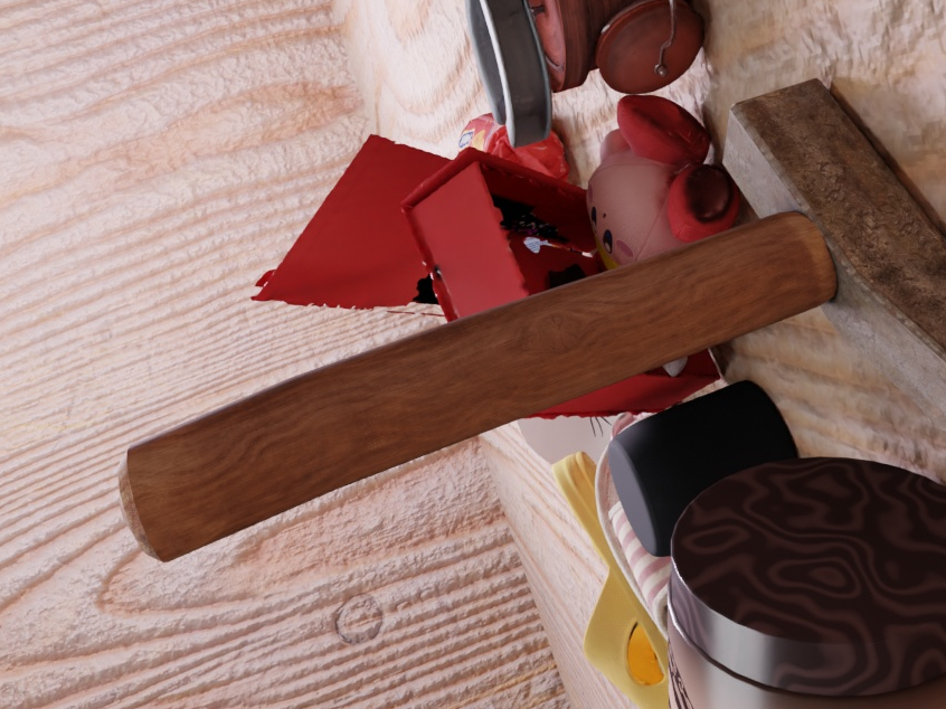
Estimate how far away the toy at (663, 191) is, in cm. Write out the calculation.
Edge pixels: (625, 95), (625, 266)
Actual size ≈ 9.8 cm
Size in pixels = 266 - 95 = 171 px
Focal length ≈ 1030 px
Distance = focal length * actual size / size in pixels = 1030 * 9.8 / 171 = 59.0 cm
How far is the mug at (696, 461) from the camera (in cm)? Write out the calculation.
Edge pixels: (623, 509), (770, 398)
Actual size ≈ 11.5 cm
Size in pixels = sqrt((770 - 623)^2 + (509 - 398)^2) = 184 px
Distance = focal length * actual size / size in pixels = 1030 * 11.5 / 184 = 64.4 cm
